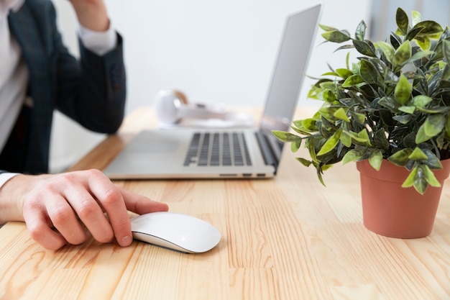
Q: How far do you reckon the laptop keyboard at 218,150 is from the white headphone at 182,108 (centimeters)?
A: 36.2
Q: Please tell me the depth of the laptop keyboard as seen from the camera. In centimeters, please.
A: 109.7
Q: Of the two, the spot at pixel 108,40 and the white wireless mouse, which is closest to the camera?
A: white wireless mouse
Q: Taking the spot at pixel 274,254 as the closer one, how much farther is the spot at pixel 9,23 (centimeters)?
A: 47.8
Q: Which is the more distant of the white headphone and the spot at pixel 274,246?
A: white headphone
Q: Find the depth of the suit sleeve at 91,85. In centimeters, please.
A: 130.8
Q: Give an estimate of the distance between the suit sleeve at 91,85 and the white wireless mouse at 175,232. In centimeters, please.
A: 60.4
